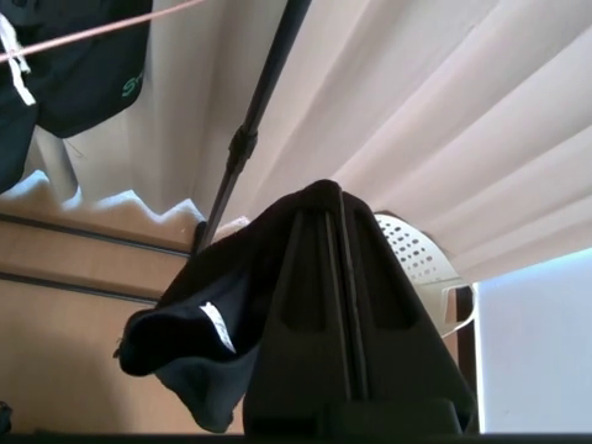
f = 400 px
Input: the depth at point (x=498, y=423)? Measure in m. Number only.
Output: 1.237
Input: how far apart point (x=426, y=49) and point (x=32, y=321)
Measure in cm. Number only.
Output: 115.4
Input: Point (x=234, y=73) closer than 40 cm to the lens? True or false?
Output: False.
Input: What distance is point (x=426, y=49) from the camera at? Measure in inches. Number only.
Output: 23.3
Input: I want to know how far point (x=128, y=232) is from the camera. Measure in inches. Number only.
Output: 49.4
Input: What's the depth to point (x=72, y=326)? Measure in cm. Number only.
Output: 110.7
